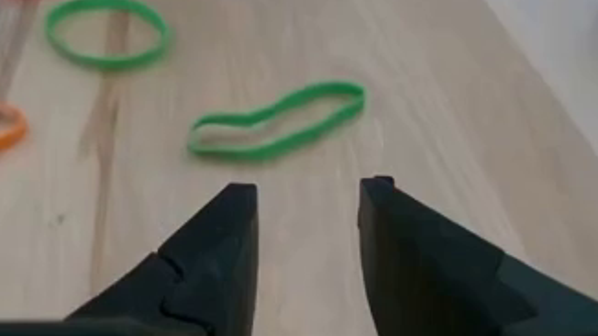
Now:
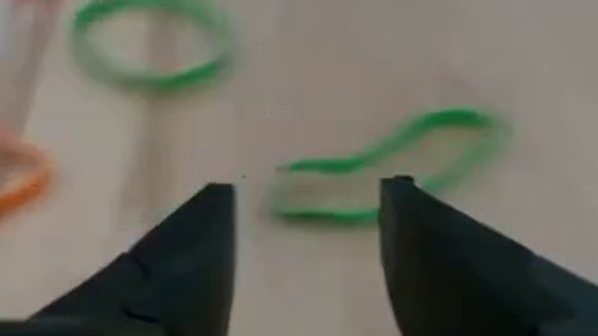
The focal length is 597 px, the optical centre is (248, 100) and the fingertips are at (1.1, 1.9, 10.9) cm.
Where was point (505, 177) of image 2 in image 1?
[365, 129]
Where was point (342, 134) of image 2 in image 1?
[247, 98]
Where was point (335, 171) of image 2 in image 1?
[241, 125]
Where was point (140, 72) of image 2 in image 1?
[98, 56]
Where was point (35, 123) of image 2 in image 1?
[16, 92]
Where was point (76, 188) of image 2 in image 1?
[47, 135]
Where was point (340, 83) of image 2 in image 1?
[251, 64]
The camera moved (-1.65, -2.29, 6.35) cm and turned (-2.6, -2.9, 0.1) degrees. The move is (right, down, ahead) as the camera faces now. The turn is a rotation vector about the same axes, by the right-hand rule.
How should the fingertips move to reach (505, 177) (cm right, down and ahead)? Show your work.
Same point in image 1: (365, 129)
Lens distortion: small
Corrected for the turn = (365, 129) rotated by (2.6, 2.9, -0.1) degrees = (397, 102)
Disparity in x = 397 − 505 = -108 px
Pixels from centre = 397 − 248 = 149 px
Depth = (focal length × move right − pixels from centre × move ahead) / disparity = (597 × (-1.65) − 149 × 6.35) / (-108) = (-985.05 − 946.15) / (-108) = -1931.2 / (-108) = 17.9 cm
Right of the camera = (x − centre x) × depth / focal length = (505 − 248) × 17.9 / 597 = 7.7 cm
Down from the camera = (y − centre y) × depth / focal length = (177 − 100) × 17.9 / 597 = 2.3 cm
From the fingertips = (right, down, depth) − fingertips = (7.7, 2.3, 17.9) − (1.1, 1.9, 10.9) = (6.6, 0.4, 7.0) cm
Would closing now pinch that exact spot? no
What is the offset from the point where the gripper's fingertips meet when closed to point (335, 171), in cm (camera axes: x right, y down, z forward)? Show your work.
Same point in image 1: (241, 125)
Lens distortion: small
Corrected for the turn = (241, 125) rotated by (2.6, 2.9, -0.1) degrees = (271, 98)
Disparity in y = 98 − 171 = -73 px
Pixels from centre = 98 − 100 = -2 px
Depth = (focal length × move down − pixels from centre × move ahead) / disparity = (597 × (-2.29) − (-2) × 6.35) / (-73) = (-1367.13 − (-12.7)) / (-73) = -1354.43 / (-73) = 18.6 cm
Right of the camera = (x − centre x) × depth / focal length = (335 − 248) × 18.6 / 597 = 2.7 cm
Down from the camera = (y − centre y) × depth / focal length = (171 − 100) × 18.6 / 597 = 2.2 cm
From the fingertips = (right, down, depth) − fingertips = (2.7, 2.2, 18.6) − (1.1, 1.9, 10.9) = (1.6, 0.3, 7.7) cm
Would closing now pinch that exact spot? no
